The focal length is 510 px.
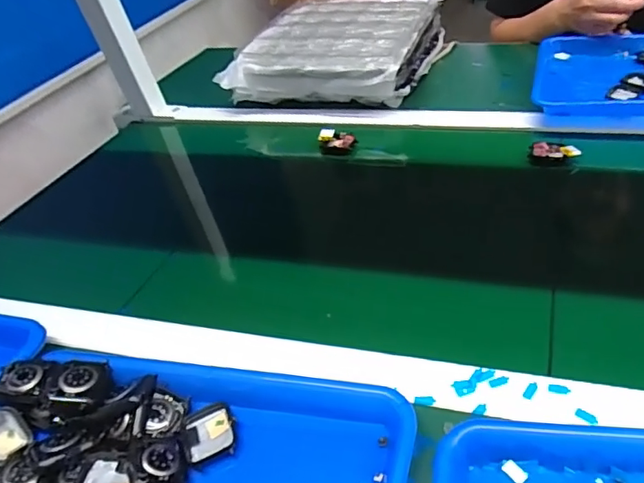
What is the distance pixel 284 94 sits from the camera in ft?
2.611

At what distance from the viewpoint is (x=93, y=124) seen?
5.058ft

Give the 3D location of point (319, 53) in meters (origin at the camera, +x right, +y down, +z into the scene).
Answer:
(0.001, -0.277, 0.765)

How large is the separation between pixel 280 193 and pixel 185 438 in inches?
74.19

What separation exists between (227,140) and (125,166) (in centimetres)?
18.5

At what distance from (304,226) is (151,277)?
1411mm

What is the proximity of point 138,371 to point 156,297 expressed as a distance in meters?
0.563

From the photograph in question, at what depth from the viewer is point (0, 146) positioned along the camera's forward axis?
51.98 inches

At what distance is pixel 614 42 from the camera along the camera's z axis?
0.725m

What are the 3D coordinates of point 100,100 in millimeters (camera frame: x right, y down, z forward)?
(-592, -385, 1516)

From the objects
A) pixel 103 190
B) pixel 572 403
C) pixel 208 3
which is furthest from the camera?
pixel 208 3

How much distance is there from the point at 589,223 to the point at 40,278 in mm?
1000

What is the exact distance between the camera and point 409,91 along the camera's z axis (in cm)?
76.2

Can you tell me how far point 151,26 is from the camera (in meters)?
1.605

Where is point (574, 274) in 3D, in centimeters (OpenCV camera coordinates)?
(58.9, 7.7, 110.4)

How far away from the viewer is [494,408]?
357mm

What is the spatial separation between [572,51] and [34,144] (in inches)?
50.64

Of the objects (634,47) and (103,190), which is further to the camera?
(103,190)

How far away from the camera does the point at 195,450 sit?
38.1 cm

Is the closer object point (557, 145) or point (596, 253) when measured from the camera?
point (557, 145)

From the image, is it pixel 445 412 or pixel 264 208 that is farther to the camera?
pixel 264 208

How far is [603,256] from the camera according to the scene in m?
1.016

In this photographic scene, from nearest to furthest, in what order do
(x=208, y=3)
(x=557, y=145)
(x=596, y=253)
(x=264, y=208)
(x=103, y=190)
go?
1. (x=557, y=145)
2. (x=103, y=190)
3. (x=596, y=253)
4. (x=208, y=3)
5. (x=264, y=208)
